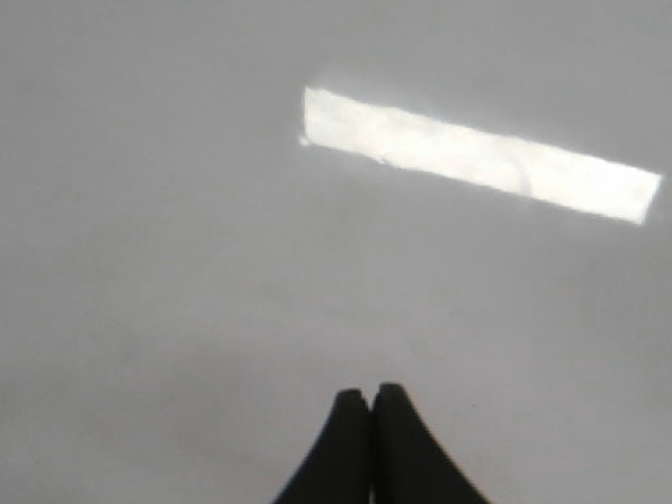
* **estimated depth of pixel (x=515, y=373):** 19.9 centimeters
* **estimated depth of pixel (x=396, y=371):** 19.4 centimeters
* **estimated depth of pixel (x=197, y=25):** 22.9 centimeters
